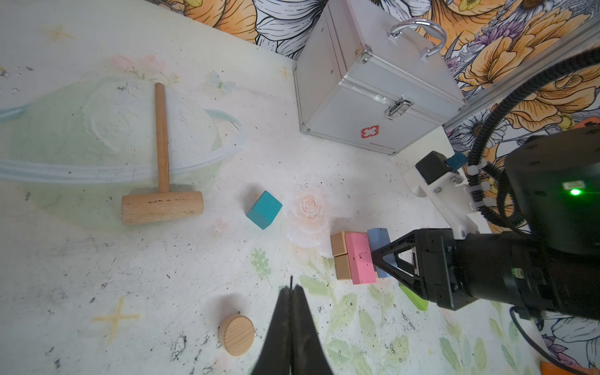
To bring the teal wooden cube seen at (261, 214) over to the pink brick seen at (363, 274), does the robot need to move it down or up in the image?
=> down
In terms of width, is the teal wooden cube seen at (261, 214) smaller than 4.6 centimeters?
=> Yes
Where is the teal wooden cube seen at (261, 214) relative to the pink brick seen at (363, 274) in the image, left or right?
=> left
